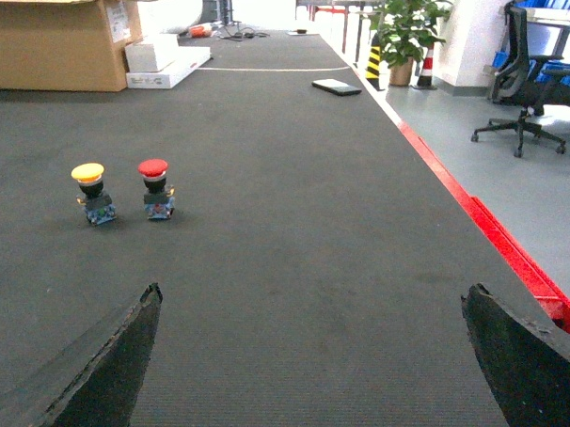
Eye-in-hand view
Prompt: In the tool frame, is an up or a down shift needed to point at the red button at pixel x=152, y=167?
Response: Down

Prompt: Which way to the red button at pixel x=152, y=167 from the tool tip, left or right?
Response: Left

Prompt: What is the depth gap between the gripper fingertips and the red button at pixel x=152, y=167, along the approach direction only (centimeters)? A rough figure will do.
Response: 37 cm

